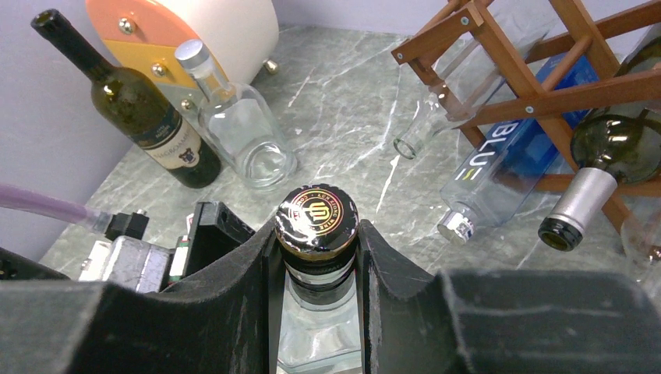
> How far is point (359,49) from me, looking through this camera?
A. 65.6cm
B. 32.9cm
A.
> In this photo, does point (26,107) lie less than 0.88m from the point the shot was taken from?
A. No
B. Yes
B.
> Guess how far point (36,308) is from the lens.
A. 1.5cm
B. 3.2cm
B.
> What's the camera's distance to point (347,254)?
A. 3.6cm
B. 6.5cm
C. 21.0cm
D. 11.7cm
D.
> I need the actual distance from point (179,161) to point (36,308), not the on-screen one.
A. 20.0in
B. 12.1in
A.
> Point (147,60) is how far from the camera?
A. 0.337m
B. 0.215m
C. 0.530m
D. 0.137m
C.
